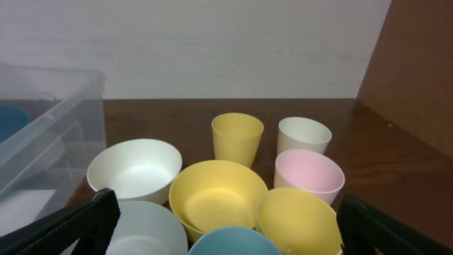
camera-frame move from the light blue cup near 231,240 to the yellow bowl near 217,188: 1 inch left, 0 inches up and 6 inches forward
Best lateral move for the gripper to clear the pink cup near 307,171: left.
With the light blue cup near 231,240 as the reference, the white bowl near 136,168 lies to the left in the picture.
